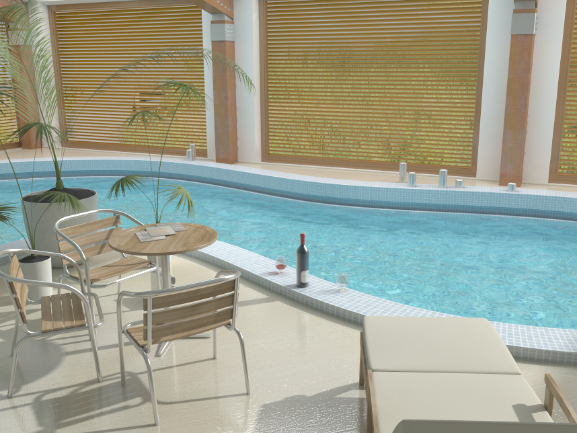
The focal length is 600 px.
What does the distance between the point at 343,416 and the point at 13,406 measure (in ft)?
5.93

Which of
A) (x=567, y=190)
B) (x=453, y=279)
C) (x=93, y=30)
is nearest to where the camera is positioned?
(x=453, y=279)

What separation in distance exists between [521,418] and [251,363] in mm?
1792

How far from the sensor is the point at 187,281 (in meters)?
5.15

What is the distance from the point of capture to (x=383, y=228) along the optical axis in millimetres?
7655

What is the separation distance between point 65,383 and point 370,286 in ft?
10.00

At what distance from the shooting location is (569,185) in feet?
29.0

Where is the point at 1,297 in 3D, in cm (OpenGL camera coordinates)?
(-231, -65, -483)

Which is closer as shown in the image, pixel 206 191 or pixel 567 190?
pixel 567 190

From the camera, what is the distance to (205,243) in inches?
149

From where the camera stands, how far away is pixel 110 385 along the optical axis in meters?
3.50

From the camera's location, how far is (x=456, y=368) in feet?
9.16

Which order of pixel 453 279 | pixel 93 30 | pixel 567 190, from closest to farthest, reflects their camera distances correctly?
pixel 453 279 < pixel 567 190 < pixel 93 30

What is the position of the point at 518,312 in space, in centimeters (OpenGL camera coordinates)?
(197, -82, -508)

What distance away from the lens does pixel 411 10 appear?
9.70 meters

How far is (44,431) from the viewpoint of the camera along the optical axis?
10.1 ft

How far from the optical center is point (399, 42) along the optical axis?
9.93m

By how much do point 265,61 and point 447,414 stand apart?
9.16 meters

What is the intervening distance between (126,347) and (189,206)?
5.28 feet

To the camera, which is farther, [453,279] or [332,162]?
[332,162]

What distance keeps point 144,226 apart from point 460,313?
2.74m

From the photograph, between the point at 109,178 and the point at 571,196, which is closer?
the point at 571,196

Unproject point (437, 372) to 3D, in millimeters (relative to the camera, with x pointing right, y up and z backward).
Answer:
(692, -727, -2769)
